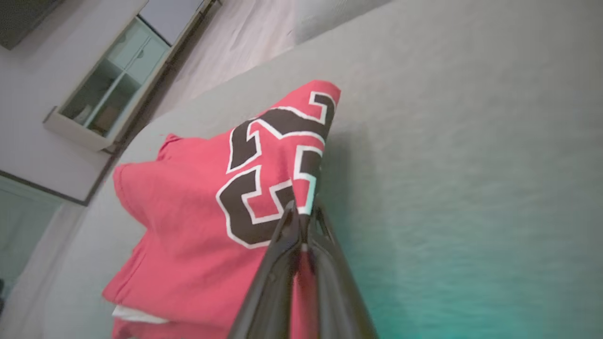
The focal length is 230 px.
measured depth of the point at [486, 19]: 15 centimetres.
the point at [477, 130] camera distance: 12 centimetres.
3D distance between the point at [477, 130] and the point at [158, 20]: 260 centimetres.
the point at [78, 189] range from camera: 173 centimetres.
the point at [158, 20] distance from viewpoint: 190 centimetres.
